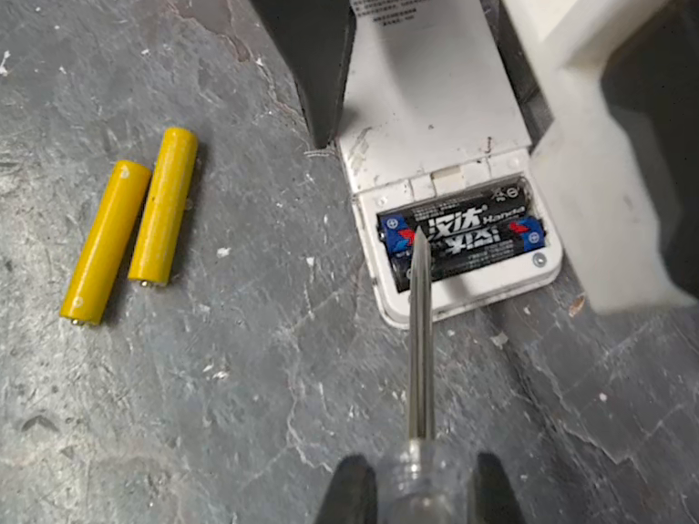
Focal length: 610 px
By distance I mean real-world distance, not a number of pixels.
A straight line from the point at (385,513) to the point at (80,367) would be 125 millimetres long.
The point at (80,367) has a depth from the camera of 184 millimetres.
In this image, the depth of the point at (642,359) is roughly 176 millimetres.
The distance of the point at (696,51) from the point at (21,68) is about 205 millimetres.
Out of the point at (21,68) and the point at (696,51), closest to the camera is the point at (696,51).
